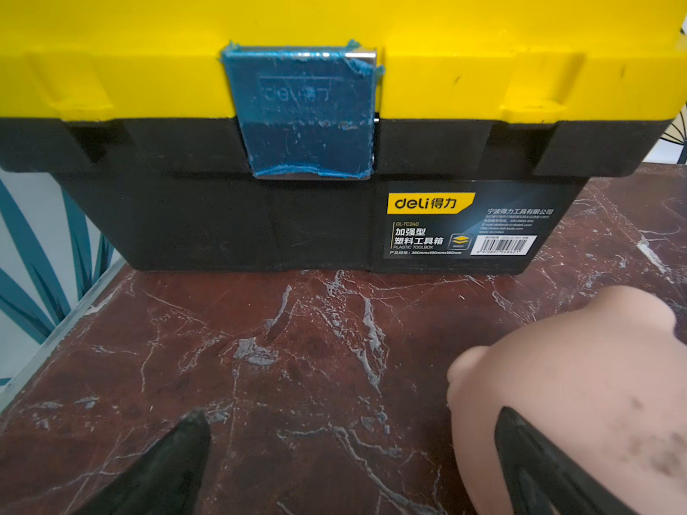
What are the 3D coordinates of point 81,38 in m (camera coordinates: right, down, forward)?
(-0.110, -0.086, 0.123)

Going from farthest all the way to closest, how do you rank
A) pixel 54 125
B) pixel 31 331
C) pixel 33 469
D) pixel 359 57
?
pixel 31 331, pixel 33 469, pixel 54 125, pixel 359 57

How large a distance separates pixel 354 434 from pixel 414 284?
0.11m

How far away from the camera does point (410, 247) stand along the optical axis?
0.694 ft

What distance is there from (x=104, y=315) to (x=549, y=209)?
1.068 feet

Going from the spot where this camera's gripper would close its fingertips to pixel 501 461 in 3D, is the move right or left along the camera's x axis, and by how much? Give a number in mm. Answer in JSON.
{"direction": "right", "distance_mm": 48}

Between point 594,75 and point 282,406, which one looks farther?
point 282,406

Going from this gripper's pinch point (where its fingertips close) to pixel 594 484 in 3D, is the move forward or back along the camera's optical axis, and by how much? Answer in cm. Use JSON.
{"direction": "back", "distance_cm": 3.3}

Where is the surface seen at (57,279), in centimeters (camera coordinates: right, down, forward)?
(-26.0, 1.9, 26.9)

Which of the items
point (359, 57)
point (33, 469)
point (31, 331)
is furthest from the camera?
point (31, 331)

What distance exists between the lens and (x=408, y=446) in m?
0.16

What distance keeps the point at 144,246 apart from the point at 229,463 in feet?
0.51

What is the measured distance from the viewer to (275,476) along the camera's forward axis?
6.19 inches

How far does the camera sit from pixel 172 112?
135 millimetres

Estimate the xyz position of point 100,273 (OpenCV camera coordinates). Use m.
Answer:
(-0.256, 0.016, 0.311)

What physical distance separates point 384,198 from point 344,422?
0.13 m

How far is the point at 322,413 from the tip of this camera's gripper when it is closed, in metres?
0.09

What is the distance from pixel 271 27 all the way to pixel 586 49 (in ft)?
0.42

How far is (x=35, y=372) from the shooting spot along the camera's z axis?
0.648 ft

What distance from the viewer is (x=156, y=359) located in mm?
201

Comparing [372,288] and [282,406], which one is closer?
[282,406]

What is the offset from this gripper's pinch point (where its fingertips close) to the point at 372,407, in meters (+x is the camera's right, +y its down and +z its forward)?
(0.015, 0.036, 0.082)

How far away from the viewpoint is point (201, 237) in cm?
21.0

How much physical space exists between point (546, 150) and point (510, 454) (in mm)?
132

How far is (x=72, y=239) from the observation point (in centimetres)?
27.9

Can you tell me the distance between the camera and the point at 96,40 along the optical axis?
0.404 ft

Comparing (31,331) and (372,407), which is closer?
(372,407)
